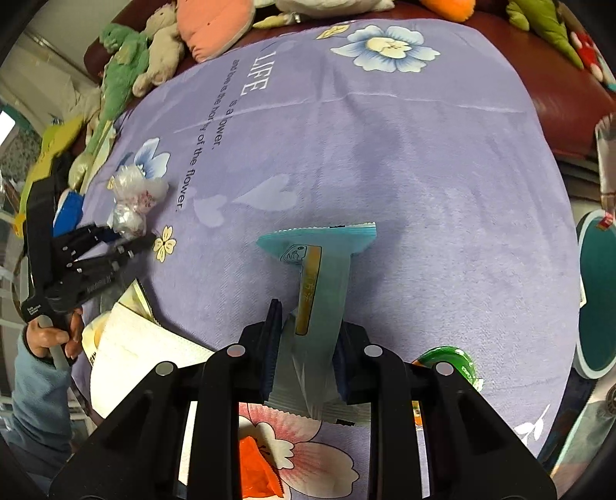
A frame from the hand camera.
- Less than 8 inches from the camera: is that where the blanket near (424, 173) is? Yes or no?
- Yes.
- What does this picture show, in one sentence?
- A black gripper holds a teal and silvery wrapper over a purple flowered cloth, with other packaging around it, soft toys along the far edge and a second gripper held by a person at the left.
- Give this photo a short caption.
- Gripper holding a wrapper over purple cloth
